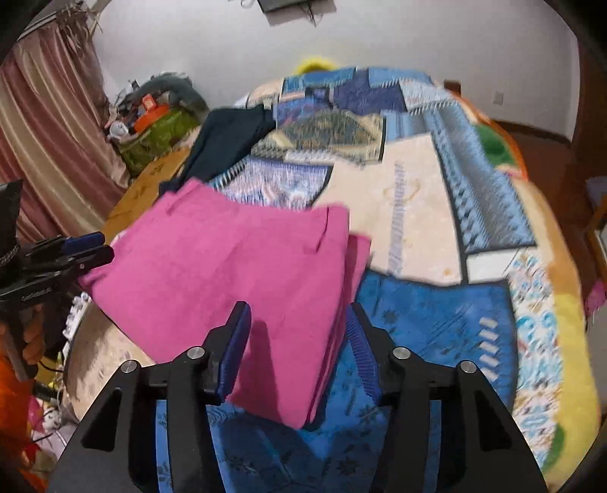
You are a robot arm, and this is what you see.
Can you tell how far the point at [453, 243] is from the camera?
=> I'd say 0.187 meters.
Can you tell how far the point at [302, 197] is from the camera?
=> I'd say 0.307 meters.
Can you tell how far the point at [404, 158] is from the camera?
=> I'd say 0.319 meters.
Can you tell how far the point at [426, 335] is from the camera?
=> I'd say 0.142 meters.
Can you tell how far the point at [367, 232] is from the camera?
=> I'd say 0.243 meters.
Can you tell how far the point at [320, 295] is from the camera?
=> I'd say 0.139 meters.
